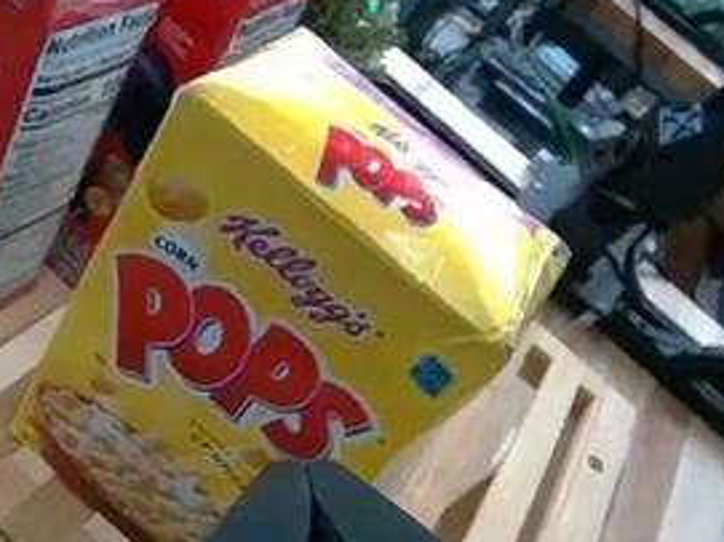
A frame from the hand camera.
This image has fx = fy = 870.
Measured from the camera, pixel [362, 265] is 151 millimeters away.
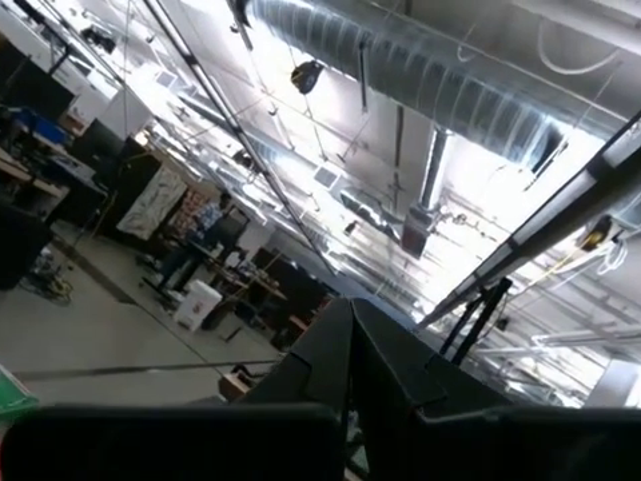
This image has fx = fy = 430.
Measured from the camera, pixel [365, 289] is 5472 millimeters away.
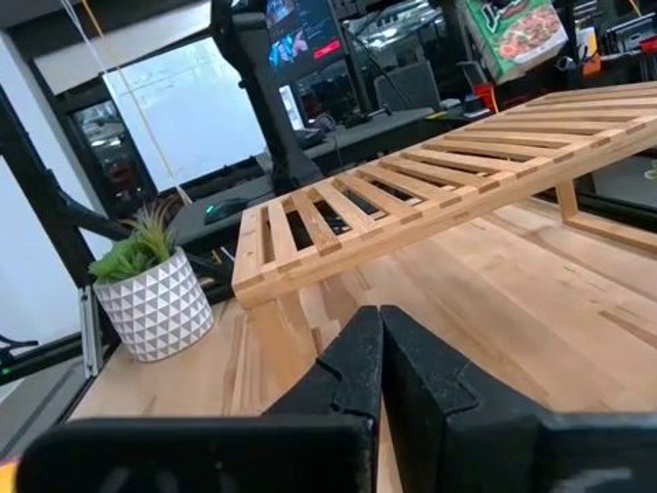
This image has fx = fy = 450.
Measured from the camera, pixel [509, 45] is 467 millimeters away.
